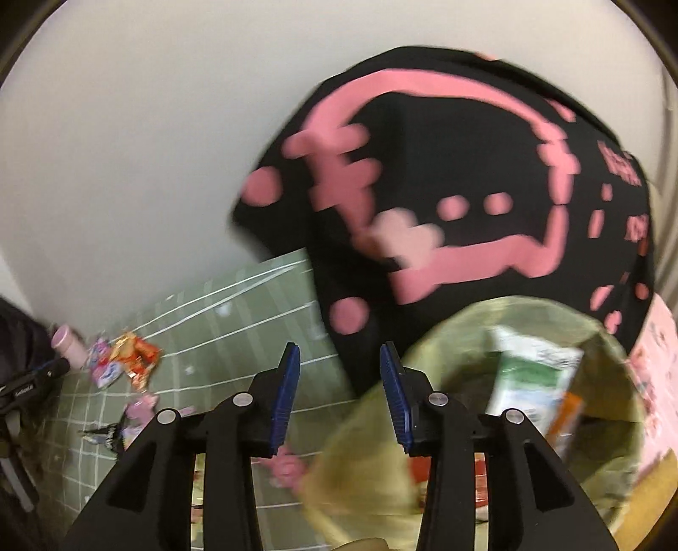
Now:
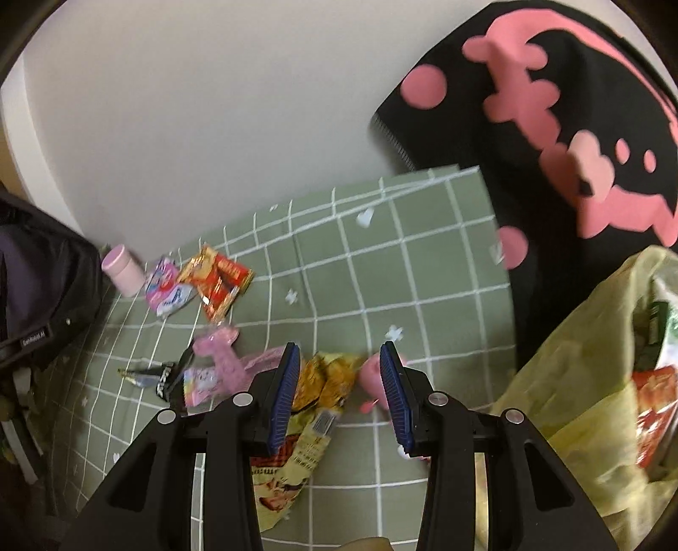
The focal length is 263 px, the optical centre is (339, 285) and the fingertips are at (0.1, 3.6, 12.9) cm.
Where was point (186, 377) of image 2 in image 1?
[125, 434]
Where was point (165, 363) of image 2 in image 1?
[110, 424]
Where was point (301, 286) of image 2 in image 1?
[195, 361]
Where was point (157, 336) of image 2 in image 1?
[102, 403]
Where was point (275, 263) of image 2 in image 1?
[175, 343]
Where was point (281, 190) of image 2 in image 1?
[174, 281]
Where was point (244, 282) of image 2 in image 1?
[156, 358]
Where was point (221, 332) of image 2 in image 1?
[146, 398]
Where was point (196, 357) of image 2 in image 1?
[130, 419]
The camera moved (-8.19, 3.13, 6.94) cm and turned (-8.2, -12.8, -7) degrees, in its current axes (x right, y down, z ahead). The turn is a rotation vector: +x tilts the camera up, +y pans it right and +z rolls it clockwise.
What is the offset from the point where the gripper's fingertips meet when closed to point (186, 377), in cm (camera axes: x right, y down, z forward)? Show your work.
In image 1: (125, 434)
Lens distortion: too large to triangulate
Depth ≈ 20.3 cm
Right of the camera ≈ -14.1 cm
Down from the camera ≈ 8.5 cm
Offset = (right, down, depth) − fingertips = (-14.1, 8.5, 20.3) − (0.1, 3.6, 12.9) = (-14.2, 4.9, 7.4) cm
Would closing now pinch that exact spot? no
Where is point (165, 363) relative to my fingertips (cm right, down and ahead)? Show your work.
In image 1: (110, 424)
Lens distortion: too large to triangulate
Depth ≈ 21.6 cm
Right of the camera ≈ -17.6 cm
Down from the camera ≈ 7.9 cm
Offset = (right, down, depth) − fingertips = (-17.6, 7.9, 21.6) − (0.1, 3.6, 12.9) = (-17.7, 4.3, 8.7) cm
Would closing now pinch that exact spot? no
